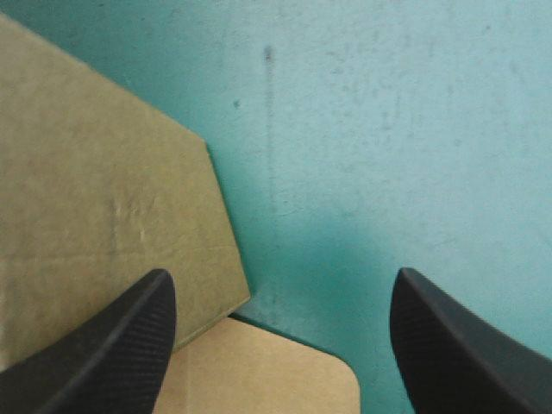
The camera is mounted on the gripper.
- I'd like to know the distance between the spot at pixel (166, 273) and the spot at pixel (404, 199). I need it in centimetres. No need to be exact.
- roughly 17 centimetres
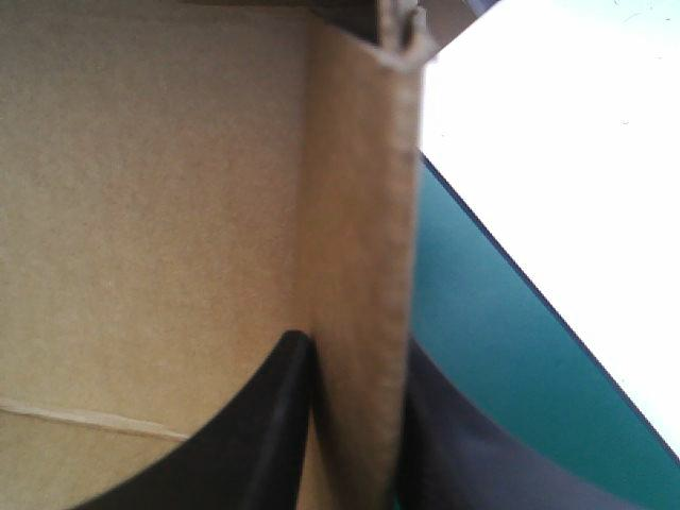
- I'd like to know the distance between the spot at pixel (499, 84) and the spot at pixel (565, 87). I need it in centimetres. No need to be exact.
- roughly 3 centimetres
